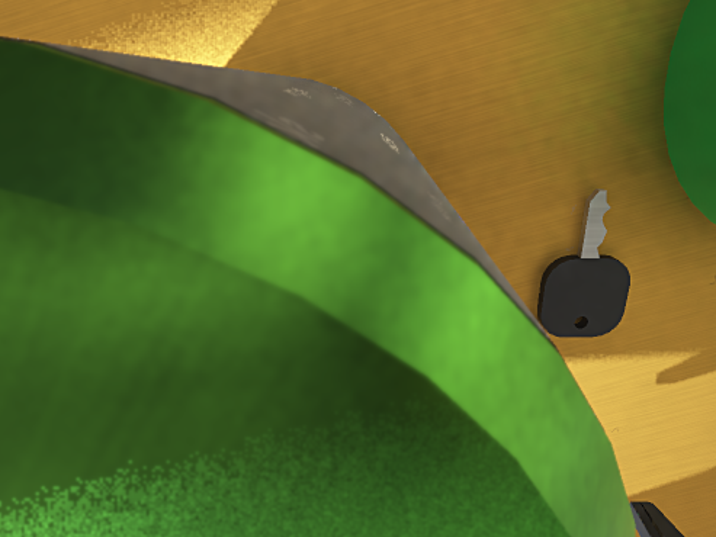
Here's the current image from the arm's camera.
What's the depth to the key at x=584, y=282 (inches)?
approx. 5.2 in
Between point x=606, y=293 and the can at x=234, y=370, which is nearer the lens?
the can at x=234, y=370
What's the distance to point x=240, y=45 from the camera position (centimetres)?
approx. 11.5 cm
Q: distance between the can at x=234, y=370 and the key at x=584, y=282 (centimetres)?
approx. 13.2 cm
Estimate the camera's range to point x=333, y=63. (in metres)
approx. 0.116 m
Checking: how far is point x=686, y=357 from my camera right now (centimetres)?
approx. 14.3 cm
